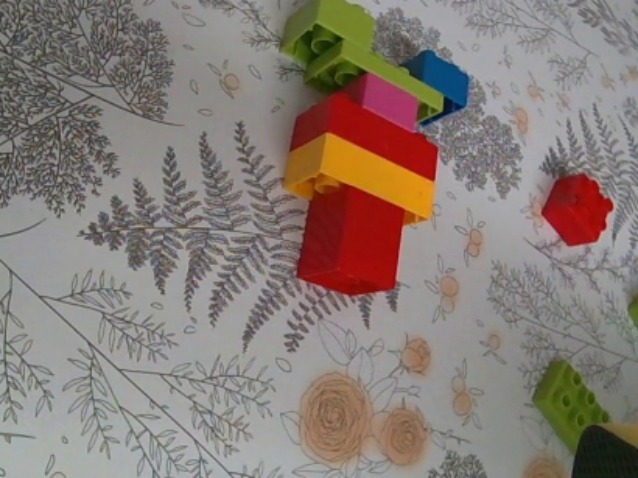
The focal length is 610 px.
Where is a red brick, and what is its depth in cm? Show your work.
Location: (354, 239)
Opposite edges: (343, 292), (362, 191)
Size in pixels = sqrt((362 - 343)^2 + (292 - 191)^2) = 103 px
True size ≈ 4.7 cm
Depth = focal length * true size / size in pixels = 610 * 4.7 / 103 = 27.8 cm
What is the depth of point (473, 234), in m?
0.341
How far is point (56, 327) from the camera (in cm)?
22.2
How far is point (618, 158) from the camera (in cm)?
42.9
